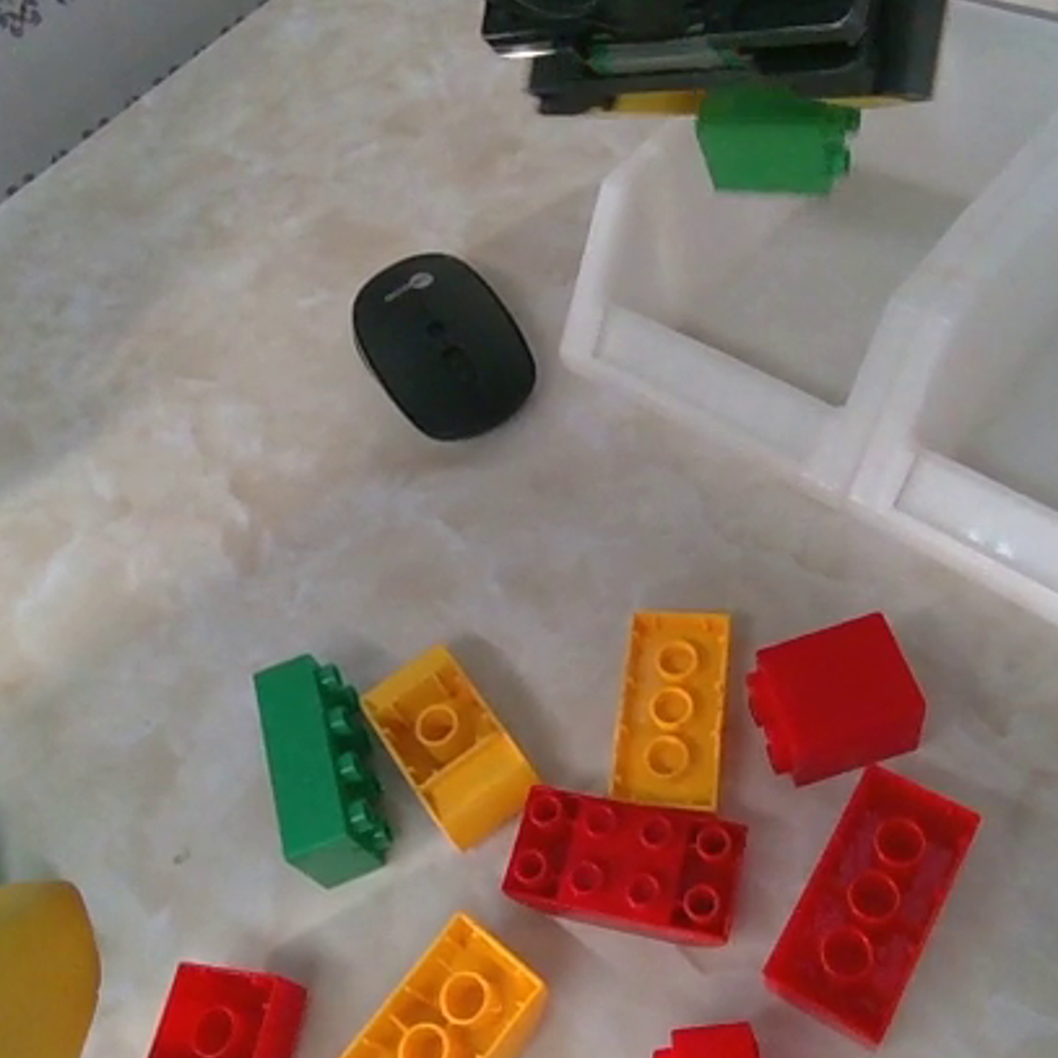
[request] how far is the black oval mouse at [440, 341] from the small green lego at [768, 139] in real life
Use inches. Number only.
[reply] 6.6
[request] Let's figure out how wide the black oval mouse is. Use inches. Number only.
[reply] 2.2
